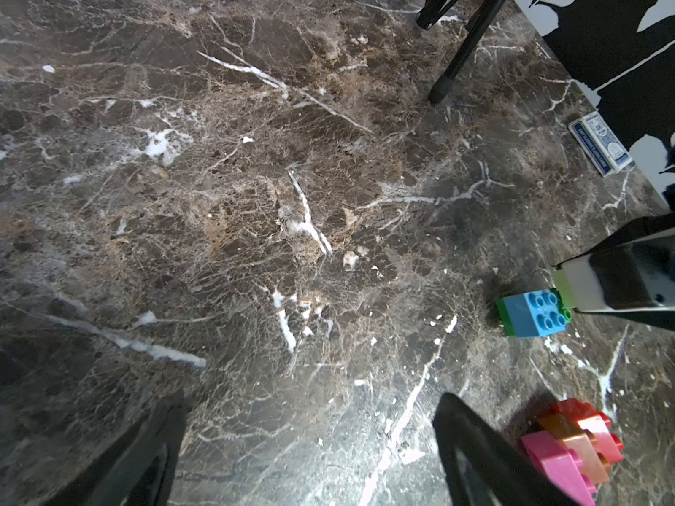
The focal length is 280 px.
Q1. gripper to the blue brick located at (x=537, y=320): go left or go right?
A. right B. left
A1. A

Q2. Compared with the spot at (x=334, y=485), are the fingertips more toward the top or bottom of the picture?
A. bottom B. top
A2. B

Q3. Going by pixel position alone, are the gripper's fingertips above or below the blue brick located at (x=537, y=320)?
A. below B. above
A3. A

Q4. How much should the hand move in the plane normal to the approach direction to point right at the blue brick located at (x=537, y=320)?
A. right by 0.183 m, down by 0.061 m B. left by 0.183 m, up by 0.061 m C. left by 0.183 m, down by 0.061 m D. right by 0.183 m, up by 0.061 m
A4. A

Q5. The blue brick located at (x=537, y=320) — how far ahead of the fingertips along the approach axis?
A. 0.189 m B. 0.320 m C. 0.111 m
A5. C

